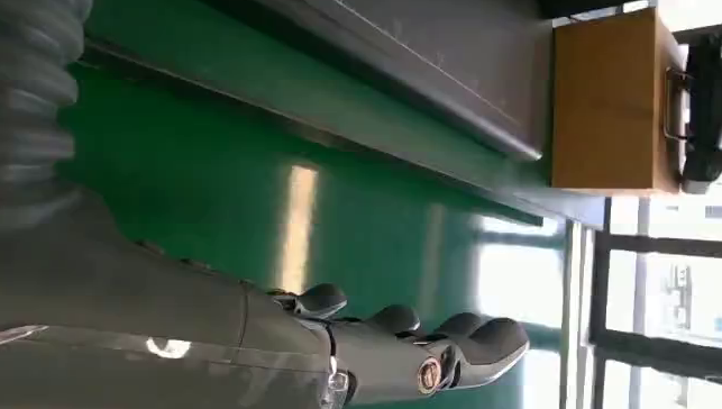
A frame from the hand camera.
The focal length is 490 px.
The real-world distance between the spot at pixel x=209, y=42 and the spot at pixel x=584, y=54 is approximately 48 cm.
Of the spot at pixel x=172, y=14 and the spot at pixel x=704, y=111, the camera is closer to the spot at pixel x=172, y=14.
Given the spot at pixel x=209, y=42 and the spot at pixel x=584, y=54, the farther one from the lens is the spot at pixel x=584, y=54.
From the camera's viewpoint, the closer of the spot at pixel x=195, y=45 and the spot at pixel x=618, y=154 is the spot at pixel x=195, y=45.
